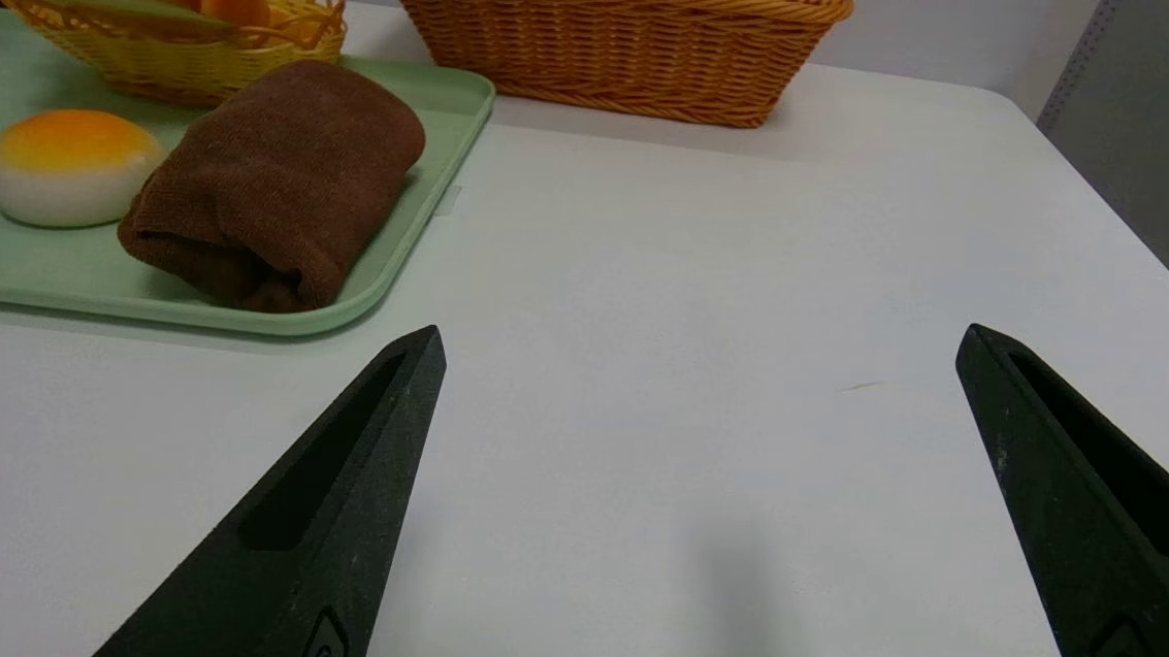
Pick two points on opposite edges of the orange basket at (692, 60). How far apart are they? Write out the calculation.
True size ~ 23.2 cm
Opposite edges: (437, 63), (803, 63)
Apparent size = 803 - 437 = 366 px
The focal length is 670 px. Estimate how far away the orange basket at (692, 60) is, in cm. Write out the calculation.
Depth = focal length * true size / apparent size = 670 * 23.2 / 366 = 42.5 cm
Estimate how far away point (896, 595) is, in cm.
20.4
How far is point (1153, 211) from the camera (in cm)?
74.9
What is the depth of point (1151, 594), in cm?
6.8
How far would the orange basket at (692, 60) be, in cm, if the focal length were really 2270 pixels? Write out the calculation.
Depth = focal length * true size / apparent size = 2270 * 23.2 / 366 = 143.9 cm
